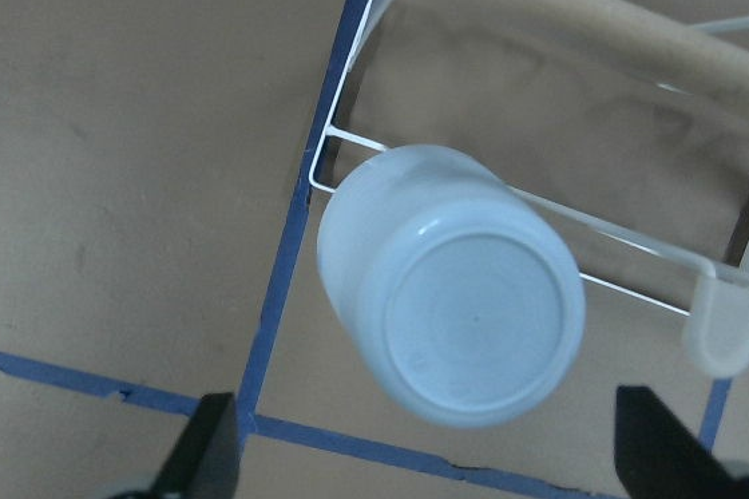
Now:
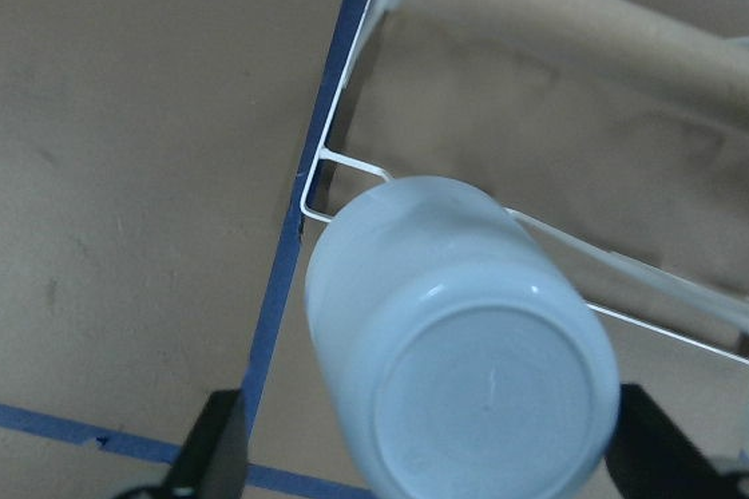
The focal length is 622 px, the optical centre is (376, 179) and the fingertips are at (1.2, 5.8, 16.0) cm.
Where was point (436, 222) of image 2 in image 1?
[433, 175]
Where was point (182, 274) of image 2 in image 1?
[200, 241]
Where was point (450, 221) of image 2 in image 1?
[444, 174]
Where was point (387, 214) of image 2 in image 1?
[393, 170]
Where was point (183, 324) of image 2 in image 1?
[201, 286]
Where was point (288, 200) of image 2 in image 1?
[297, 173]
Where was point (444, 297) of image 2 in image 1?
[442, 227]
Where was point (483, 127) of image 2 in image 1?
[474, 108]
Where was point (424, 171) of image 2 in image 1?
[422, 142]
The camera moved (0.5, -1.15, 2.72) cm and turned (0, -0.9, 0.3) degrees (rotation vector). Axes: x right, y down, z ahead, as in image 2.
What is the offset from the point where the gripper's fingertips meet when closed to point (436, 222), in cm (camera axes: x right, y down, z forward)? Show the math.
Same point in image 1: (433, 175)
Lens distortion: small
With the camera's turn undone = (433, 175) rotated by (0, 0.9, -0.3) degrees = (443, 175)
Parallax in y = 175 - 222 = -47 px
Pixels from centre = 175 - 179 = -4 px
Depth = (focal length × move down - pixels from centre × move ahead) / parallax = (622 × (-1.15) - (-4) × 2.72) / (-47) = (-715.3 - (-10.88)) / (-47) = -704.42 / (-47) = 15.0 cm
Right of the camera = (x - centre x) × depth / focal length = (436 - 376) × 15.0 / 622 = 1.4 cm
Down from the camera = (y - centre y) × depth / focal length = (222 - 179) × 15.0 / 622 = 1.0 cm
From the fingertips = (right, down, depth) - fingertips = (1.4, 1.0, 15.0) - (1.2, 5.8, 16.0) = (0.2, -4.8, -1.0) cm
Between the fingers? no
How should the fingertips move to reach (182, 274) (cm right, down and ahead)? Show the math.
Same point in image 1: (200, 241)
Lens distortion: small
With the camera's turn undone = (200, 241) rotated by (0, 0.9, -0.3) degrees = (211, 242)
Parallax in y = 242 - 274 = -32 px
Pixels from centre = 242 - 179 = 63 px
Depth = (focal length × move down - pixels from centre × move ahead) / parallax = (622 × (-1.15) - 63 × 2.72) / (-32) = (-715.3 - 171.36) / (-32) = -886.66 / (-32) = 27.7 cm
Right of the camera = (x - centre x) × depth / focal length = (182 - 376) × 27.7 / 622 = -8.6 cm
Down from the camera = (y - centre y) × depth / focal length = (274 - 179) × 27.7 / 622 = 4.2 cm
From the fingertips = (right, down, depth) - fingertips = (-8.6, 4.2, 27.7) - (1.2, 5.8, 16.0) = (-9.8, -1.6, 11.7) cm
Between the fingers? no
